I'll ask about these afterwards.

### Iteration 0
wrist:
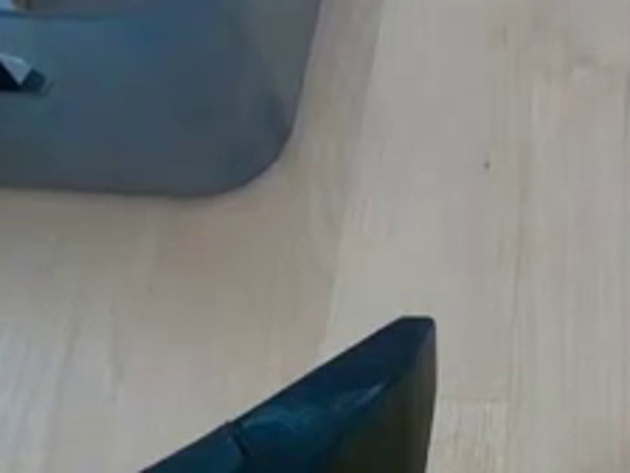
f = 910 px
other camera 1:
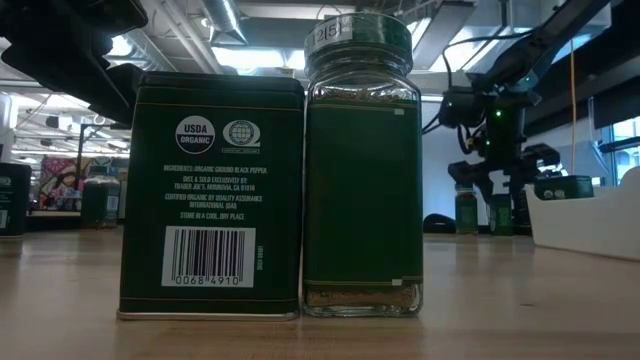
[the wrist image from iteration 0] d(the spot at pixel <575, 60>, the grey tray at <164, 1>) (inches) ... 5.1

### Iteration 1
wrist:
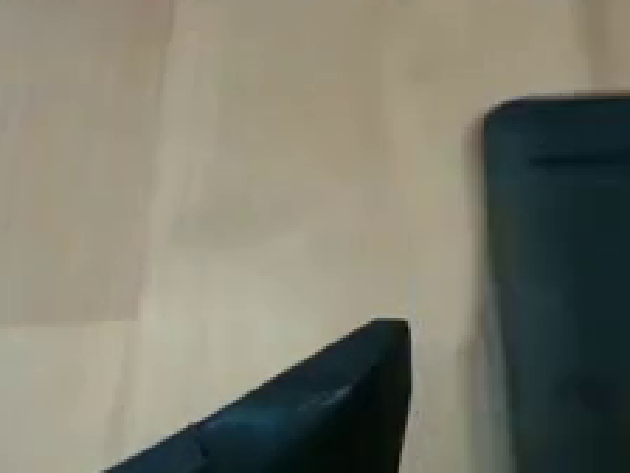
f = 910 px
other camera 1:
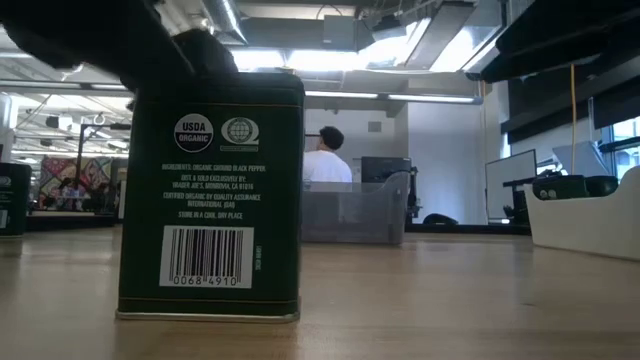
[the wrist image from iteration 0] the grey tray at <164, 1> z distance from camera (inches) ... 7.2
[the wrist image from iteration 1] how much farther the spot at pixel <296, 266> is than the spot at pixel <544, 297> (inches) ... 3.9

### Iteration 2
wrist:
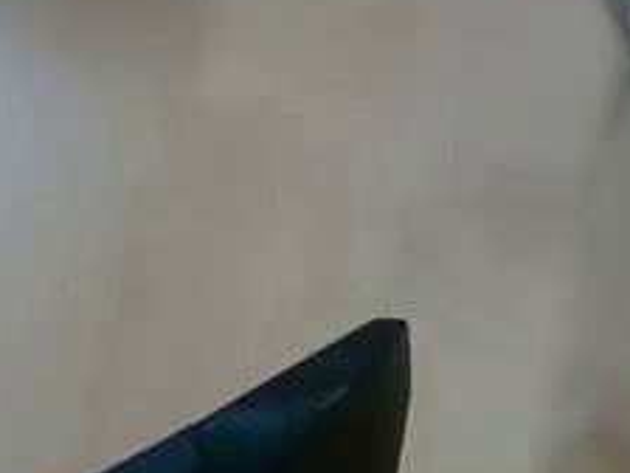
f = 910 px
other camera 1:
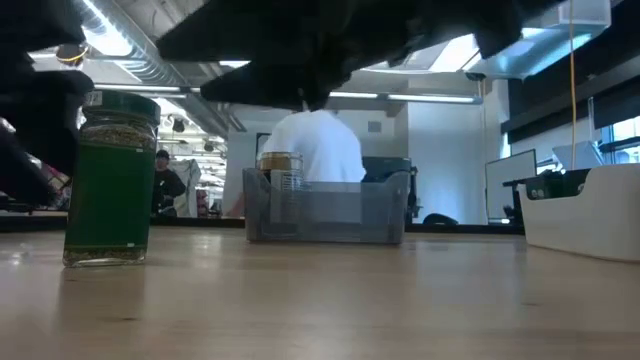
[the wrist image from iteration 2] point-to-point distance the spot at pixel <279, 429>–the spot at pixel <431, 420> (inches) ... 3.5
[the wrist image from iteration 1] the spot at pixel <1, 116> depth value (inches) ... 8.6
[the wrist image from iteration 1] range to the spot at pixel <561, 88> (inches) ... 8.2
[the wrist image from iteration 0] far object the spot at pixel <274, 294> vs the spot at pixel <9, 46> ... spot at pixel <274, 294>
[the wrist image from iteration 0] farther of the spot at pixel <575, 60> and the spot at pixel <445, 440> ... spot at pixel <575, 60>
